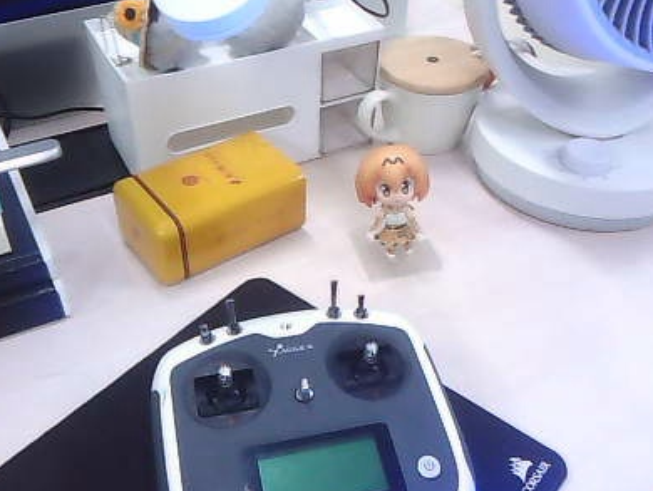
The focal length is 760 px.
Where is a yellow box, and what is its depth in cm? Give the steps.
Location: (221, 200)
Edges: (126, 239), (301, 172)
Size in pixels = √((301 - 126)² + (239 - 172)²) = 187 px
Physical size ≈ 15.1 cm
Distance from the camera = focal length × physical size / size in pixels = 760 × 15.1 / 187 = 61.4 cm
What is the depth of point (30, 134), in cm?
74.1
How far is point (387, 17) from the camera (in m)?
0.86
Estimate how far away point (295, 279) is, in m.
0.61
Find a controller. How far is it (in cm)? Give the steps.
Location: (310, 448)
Edges: (157, 456), (447, 403)
Size in pixels = √((447 - 157)² + (456 - 403)²) = 295 px
Physical size ≈ 17.1 cm
Distance from the camera = focal length × physical size / size in pixels = 760 × 17.1 / 295 = 44.1 cm
